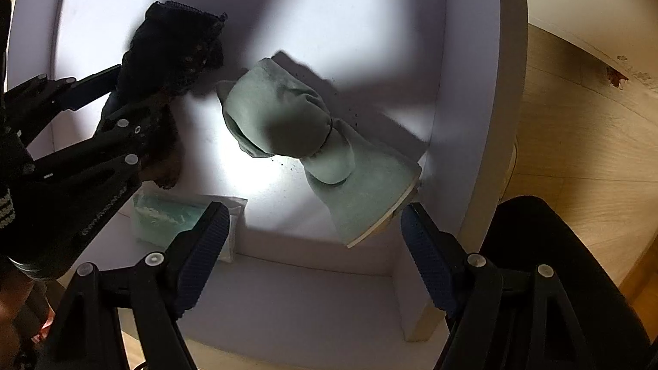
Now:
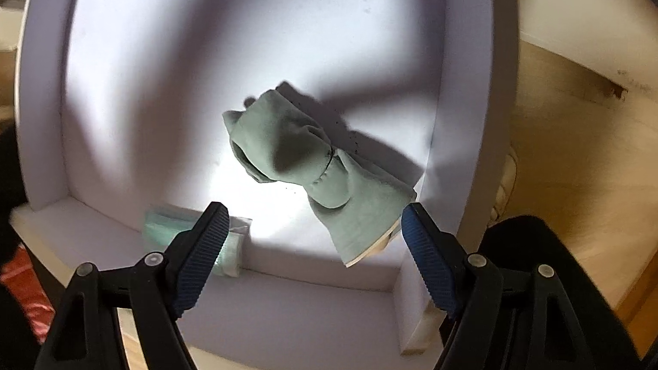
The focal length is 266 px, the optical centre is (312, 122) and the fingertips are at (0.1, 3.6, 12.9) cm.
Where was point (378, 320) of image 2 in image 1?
[379, 306]
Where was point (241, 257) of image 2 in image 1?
[234, 240]
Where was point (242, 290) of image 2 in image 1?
[236, 276]
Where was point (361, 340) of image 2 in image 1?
[361, 332]
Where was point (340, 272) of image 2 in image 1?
[340, 254]
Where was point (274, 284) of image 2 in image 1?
[270, 270]
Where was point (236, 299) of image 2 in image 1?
[230, 287]
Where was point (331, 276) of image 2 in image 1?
[330, 260]
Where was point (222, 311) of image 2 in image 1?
[216, 299]
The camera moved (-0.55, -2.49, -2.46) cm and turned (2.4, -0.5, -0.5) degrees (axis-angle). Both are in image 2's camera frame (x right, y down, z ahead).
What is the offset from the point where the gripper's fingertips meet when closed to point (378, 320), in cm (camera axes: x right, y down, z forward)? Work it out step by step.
Match in image 1: (379, 306)
Lens distortion: too large to triangulate
Depth ≈ 16.2 cm
Right of the camera ≈ 5.3 cm
Down from the camera ≈ 15.6 cm
Offset = (right, down, depth) - fingertips = (5.3, 15.6, 16.2) - (0.1, 3.6, 12.9) = (5.2, 12.0, 3.3) cm
Would closing now pinch that exact spot? no
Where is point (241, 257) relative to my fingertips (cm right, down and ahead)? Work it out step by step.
Match in image 1: (234, 240)
Lens distortion: too large to triangulate
Depth ≈ 21.3 cm
Right of the camera ≈ -6.5 cm
Down from the camera ≈ 12.3 cm
Offset = (right, down, depth) - fingertips = (-6.5, 12.3, 21.3) - (0.1, 3.6, 12.9) = (-6.6, 8.7, 8.4) cm
Would closing now pinch that exact spot? no
